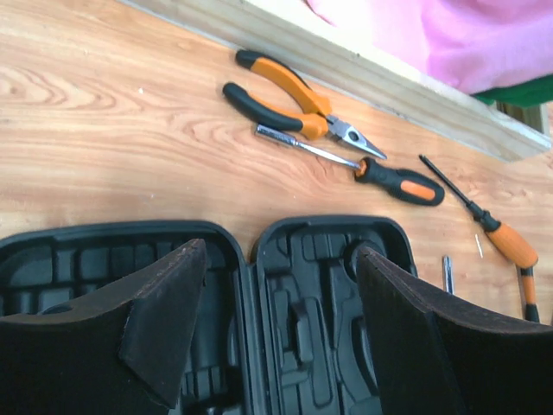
Prompt: Which direction, right or left, do you sweep the orange-handled screwdriver at pixel (504, 237) to get it farther from the gripper, as the camera sees it?
Response: right

Prompt: Does the black-handled screwdriver at pixel (406, 185) fall inside the left half of the frame?
Response: no

Prompt: To help someone find the black-handled screwdriver at pixel (406, 185), should I tell them to look right of the pliers at pixel (315, 121) in the image?
Response: yes

Prompt: If the pliers at pixel (315, 121) and the orange-handled screwdriver at pixel (504, 237) were packed into a tray keeping their left-to-right order from the photo, which end would the orange-handled screwdriver at pixel (504, 237) go in, right or left?
Response: right

